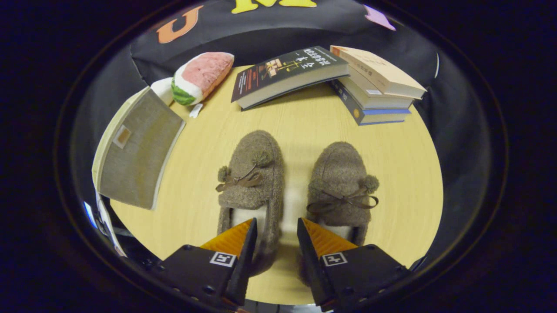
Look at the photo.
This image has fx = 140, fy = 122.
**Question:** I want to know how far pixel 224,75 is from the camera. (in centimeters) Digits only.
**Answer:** 34.8

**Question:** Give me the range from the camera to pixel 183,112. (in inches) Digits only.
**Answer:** 13.1

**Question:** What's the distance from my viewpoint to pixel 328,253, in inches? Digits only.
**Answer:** 2.8

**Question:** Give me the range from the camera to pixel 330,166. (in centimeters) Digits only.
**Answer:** 16.1

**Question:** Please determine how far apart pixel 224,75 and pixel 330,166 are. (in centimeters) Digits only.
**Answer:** 44.4

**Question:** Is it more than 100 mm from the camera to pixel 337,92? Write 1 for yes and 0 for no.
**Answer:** 1

